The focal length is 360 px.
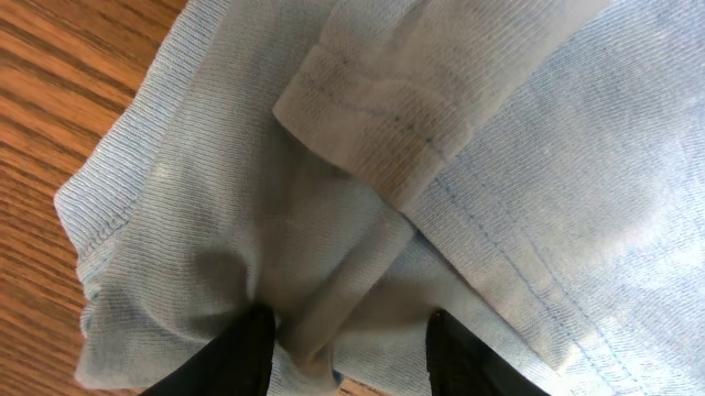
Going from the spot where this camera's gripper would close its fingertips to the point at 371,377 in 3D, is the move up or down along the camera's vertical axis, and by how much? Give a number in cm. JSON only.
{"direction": "down", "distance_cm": 1.8}

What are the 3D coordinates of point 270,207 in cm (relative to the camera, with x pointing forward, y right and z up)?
(9.6, -2.2, -0.2)

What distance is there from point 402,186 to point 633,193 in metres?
0.061

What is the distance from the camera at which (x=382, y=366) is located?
4.03 inches

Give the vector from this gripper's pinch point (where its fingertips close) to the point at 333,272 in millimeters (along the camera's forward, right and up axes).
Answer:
(2, -5, 14)

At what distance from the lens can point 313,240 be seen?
0.316 feet

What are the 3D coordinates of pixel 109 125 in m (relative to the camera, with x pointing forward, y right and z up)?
(0.089, -0.062, 0.018)

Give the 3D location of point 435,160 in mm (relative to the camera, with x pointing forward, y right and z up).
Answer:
(89, 20, 10)

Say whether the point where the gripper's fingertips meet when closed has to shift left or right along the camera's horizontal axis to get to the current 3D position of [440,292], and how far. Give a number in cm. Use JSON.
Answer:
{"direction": "right", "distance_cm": 2.5}

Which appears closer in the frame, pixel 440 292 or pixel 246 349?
pixel 246 349

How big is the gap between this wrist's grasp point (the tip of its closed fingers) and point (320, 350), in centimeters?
1.3

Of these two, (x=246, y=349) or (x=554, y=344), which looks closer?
(x=246, y=349)

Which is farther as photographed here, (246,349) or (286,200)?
(286,200)

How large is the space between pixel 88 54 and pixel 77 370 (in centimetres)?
8.9

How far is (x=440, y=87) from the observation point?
3.37 inches

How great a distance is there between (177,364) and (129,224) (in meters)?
0.043

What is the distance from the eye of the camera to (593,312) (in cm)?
9.9

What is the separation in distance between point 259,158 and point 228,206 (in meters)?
0.015

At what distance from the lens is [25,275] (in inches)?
3.91

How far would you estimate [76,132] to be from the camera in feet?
0.295

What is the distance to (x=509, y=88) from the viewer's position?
0.086 m

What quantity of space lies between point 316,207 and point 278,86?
32 millimetres

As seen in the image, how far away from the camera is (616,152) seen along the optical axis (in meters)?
0.091

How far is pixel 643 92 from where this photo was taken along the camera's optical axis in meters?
0.087
